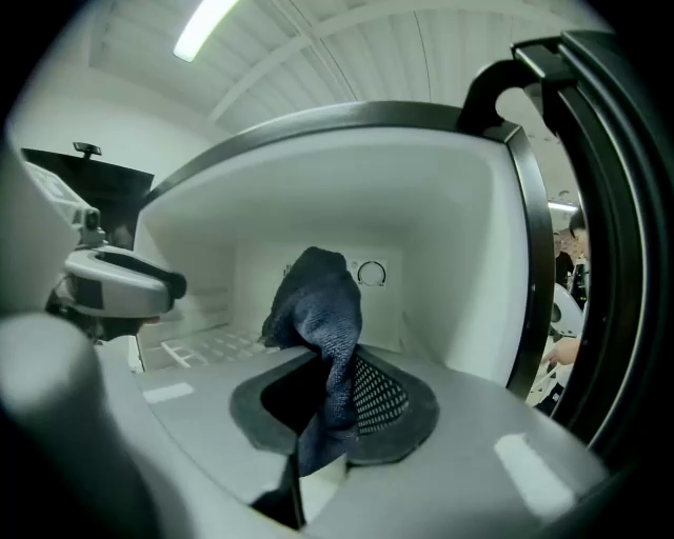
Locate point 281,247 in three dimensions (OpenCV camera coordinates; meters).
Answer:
(-0.113, -0.035, 0.295)

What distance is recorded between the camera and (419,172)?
0.067 meters

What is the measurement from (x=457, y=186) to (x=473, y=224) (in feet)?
0.069

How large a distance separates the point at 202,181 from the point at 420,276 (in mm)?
195

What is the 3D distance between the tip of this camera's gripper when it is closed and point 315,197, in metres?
0.102

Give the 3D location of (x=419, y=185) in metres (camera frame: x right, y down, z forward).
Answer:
(0.044, -0.045, 0.078)

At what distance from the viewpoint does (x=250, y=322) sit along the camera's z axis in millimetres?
305

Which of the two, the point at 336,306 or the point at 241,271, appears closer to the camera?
the point at 336,306

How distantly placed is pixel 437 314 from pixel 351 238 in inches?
6.76

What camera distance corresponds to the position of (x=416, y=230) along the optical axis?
150mm

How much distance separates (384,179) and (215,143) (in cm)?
11.5

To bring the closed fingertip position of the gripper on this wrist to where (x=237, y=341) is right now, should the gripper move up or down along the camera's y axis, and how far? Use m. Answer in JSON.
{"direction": "down", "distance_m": 0.082}

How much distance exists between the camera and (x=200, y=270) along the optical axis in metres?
0.239

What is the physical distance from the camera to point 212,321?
0.261m

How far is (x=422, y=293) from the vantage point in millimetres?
137

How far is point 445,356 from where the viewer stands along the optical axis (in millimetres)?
78

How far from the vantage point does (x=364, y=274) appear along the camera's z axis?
25.7 centimetres

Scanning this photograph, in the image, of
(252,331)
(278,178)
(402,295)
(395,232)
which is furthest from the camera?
(252,331)

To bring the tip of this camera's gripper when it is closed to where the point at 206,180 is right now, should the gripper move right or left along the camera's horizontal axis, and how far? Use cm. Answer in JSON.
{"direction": "left", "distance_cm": 8.1}

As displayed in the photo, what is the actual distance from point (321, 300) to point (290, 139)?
0.088 m

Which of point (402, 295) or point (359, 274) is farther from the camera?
point (359, 274)

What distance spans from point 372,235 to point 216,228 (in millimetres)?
224

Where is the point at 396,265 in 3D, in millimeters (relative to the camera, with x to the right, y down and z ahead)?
(88, -1, 242)

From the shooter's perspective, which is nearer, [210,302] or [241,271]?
[210,302]

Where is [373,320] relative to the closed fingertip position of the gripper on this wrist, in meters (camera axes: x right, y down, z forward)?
(0.060, 0.035, 0.141)

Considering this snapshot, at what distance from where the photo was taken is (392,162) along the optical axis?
0.064 metres

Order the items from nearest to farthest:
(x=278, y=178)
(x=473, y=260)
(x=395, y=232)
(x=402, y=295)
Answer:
(x=473, y=260) → (x=278, y=178) → (x=395, y=232) → (x=402, y=295)
